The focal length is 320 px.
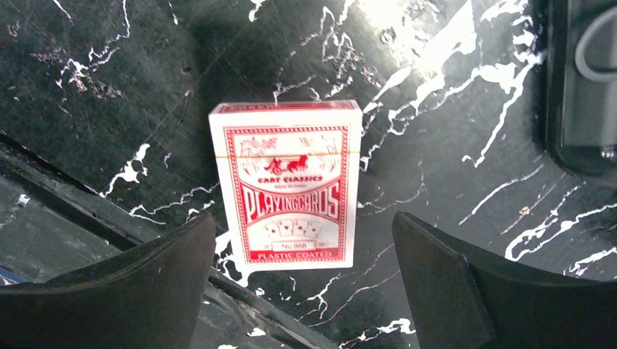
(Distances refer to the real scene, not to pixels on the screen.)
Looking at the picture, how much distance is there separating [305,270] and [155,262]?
0.126 metres

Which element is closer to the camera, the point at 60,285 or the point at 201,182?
the point at 60,285

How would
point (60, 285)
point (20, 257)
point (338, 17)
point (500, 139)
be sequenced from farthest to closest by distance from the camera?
point (20, 257), point (500, 139), point (338, 17), point (60, 285)

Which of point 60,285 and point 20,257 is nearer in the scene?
point 60,285

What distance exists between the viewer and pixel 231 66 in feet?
0.463

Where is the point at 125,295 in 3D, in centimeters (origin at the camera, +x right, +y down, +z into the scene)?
(-4.4, 2.8, 7.5)

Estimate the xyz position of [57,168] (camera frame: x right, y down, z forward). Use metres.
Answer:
(-0.131, -0.005, 0.163)

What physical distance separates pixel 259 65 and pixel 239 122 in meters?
0.030

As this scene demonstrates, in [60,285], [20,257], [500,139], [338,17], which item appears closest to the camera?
[60,285]

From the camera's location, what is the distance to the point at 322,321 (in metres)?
0.227

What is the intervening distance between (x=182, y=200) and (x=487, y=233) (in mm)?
182

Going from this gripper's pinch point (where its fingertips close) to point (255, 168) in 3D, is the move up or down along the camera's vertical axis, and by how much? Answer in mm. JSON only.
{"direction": "up", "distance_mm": 23}

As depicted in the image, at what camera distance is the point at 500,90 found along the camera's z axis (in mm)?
150

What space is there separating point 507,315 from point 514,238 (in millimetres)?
159

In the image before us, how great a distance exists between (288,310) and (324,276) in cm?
4.0

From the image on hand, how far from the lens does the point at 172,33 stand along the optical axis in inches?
5.26

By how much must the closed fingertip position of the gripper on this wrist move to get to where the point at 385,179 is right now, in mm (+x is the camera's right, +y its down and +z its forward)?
(43, -18, 23)

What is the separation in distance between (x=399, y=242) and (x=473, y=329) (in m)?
0.063

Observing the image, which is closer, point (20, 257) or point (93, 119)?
point (93, 119)

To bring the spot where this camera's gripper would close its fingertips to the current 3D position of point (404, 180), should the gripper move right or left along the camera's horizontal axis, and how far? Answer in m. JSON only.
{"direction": "right", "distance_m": 0.054}

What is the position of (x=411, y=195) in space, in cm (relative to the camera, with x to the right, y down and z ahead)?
(5.8, 1.0, 17.8)

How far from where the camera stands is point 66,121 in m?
0.151

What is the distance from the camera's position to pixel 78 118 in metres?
0.150

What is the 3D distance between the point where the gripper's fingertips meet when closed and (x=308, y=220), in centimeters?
0.7

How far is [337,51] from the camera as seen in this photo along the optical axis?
0.139 meters

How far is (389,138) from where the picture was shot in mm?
160

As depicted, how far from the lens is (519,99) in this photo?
0.152 metres
